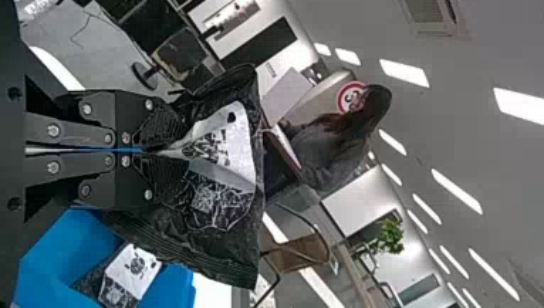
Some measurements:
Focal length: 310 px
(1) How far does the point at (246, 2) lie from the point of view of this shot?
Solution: 21 feet
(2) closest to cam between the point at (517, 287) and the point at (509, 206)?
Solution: the point at (509, 206)
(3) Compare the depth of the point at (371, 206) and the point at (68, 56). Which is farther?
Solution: the point at (371, 206)
